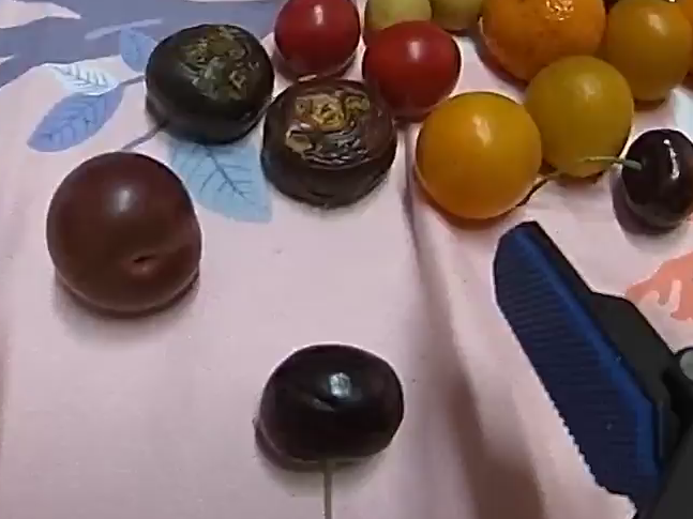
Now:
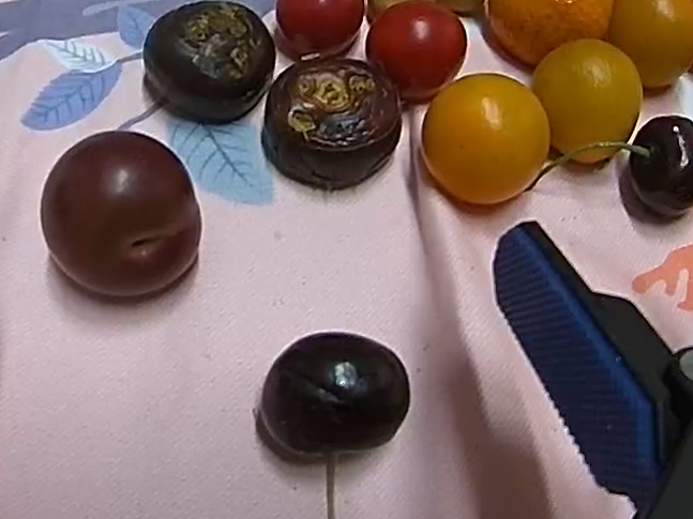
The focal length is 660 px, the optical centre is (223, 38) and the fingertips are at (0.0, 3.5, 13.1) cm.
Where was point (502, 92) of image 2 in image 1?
[495, 109]
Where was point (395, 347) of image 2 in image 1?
[389, 359]
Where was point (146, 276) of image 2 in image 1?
[148, 292]
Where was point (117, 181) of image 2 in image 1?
[119, 200]
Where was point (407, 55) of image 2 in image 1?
[402, 74]
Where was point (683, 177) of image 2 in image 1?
[676, 188]
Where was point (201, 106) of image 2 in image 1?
[202, 127]
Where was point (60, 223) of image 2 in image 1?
[65, 241]
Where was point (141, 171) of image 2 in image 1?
[143, 190]
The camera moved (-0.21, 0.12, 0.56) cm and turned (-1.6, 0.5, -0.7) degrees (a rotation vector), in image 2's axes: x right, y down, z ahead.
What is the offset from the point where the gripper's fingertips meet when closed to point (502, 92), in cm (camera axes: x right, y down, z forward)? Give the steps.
Match in image 1: (495, 109)
Lens distortion: too large to triangulate
Depth by eye ≈ 16.4 cm
Right of the camera ≈ 7.4 cm
Down from the camera ≈ 1.4 cm
From the fingertips = (right, down, depth) - fingertips = (7.4, 1.4, 16.4) - (0.0, 3.5, 13.1) = (7.4, -2.1, 3.3) cm
Between the fingers? no
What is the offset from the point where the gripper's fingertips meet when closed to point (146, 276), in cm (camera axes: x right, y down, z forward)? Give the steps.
Match in image 1: (148, 292)
Lens distortion: too large to triangulate
Depth by eye ≈ 14.7 cm
Right of the camera ≈ -1.8 cm
Down from the camera ≈ 5.6 cm
From the fingertips = (right, down, depth) - fingertips = (-1.8, 5.6, 14.7) - (0.0, 3.5, 13.1) = (-1.8, 2.1, 1.6) cm
Between the fingers? no
